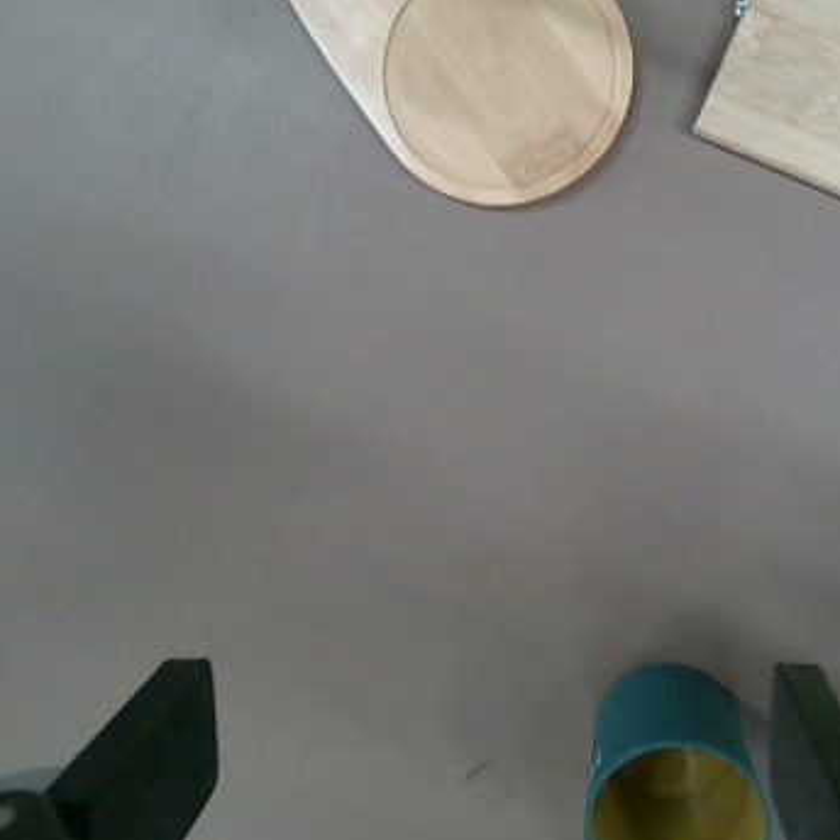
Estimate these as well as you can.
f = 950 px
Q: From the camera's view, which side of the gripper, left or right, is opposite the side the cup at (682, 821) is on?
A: left
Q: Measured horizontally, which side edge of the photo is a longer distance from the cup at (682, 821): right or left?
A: left
